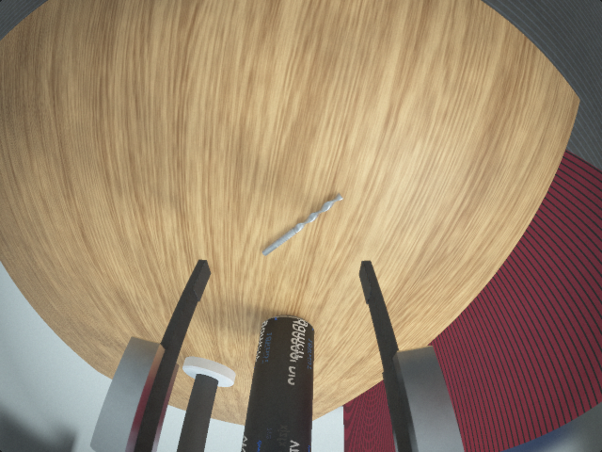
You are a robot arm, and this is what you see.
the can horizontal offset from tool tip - Left 5 mm
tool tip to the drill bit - 37 mm
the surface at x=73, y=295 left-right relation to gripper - Left
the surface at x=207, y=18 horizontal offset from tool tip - Left 39 mm
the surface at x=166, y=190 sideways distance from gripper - Left 81 mm
